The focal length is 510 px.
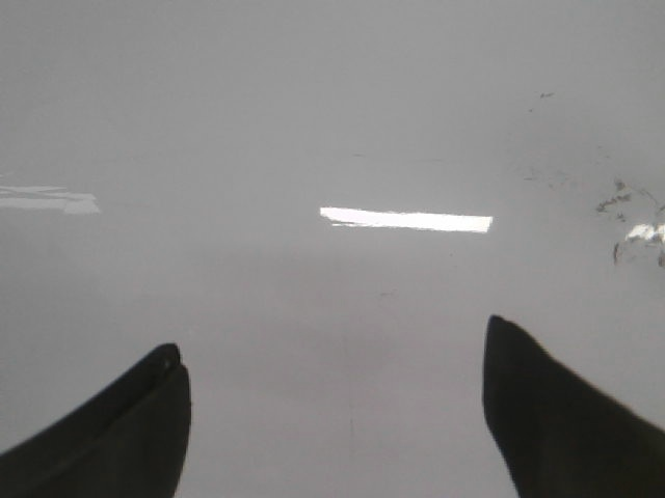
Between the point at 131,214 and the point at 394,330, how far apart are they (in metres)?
0.211

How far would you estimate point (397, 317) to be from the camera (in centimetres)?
36.3

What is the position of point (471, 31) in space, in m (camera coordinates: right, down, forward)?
(0.101, -0.147, 0.368)

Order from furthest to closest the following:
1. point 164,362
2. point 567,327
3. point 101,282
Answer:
1. point 101,282
2. point 567,327
3. point 164,362

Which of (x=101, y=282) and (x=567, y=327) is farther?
(x=101, y=282)

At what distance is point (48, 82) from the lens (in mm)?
390

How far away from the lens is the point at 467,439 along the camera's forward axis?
0.354 metres

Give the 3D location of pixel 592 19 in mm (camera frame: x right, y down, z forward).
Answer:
(185, -153, 362)

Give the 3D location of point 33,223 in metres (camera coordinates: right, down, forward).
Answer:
(-0.222, -0.010, 0.388)

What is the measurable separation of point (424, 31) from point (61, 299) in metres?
0.330

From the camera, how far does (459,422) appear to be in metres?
0.355

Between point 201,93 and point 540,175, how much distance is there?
25.3 centimetres

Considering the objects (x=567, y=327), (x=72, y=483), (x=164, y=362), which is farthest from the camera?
(x=567, y=327)

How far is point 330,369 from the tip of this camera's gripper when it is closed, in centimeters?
25.5

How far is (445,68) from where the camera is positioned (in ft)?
1.207

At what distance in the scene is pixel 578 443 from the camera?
7.8cm

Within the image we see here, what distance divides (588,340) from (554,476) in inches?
12.03

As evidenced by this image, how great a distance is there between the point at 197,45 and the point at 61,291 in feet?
0.685

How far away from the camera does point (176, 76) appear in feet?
1.255

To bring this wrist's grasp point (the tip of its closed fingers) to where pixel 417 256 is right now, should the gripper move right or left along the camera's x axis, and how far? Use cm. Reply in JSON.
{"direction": "right", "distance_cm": 6.0}

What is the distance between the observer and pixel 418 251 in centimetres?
36.5

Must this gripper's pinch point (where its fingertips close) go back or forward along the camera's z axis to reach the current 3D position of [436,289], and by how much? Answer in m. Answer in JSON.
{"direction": "forward", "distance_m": 0.246}

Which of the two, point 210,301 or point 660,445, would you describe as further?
point 210,301

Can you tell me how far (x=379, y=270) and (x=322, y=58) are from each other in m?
0.160

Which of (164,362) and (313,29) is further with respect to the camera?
(313,29)

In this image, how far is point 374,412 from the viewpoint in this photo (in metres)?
0.359

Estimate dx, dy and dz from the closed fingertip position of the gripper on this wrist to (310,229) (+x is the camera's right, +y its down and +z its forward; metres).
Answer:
(-0.017, -0.037, 0.255)
